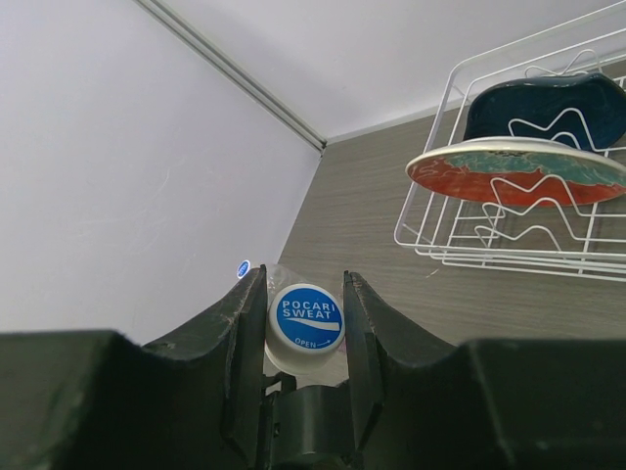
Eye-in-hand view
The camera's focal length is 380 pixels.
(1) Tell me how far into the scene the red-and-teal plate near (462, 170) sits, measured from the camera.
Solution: The distance between the lens and the red-and-teal plate near (462, 170) is 45.1 cm.
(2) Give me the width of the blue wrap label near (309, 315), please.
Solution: The estimated width of the blue wrap label near (309, 315) is 2.4 cm.
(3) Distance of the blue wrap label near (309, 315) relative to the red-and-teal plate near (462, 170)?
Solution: The vector from the red-and-teal plate near (462, 170) to the blue wrap label near (309, 315) has a length of 37.3 cm.
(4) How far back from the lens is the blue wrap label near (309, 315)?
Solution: In this image, the depth of the blue wrap label near (309, 315) is roughly 14.0 cm.
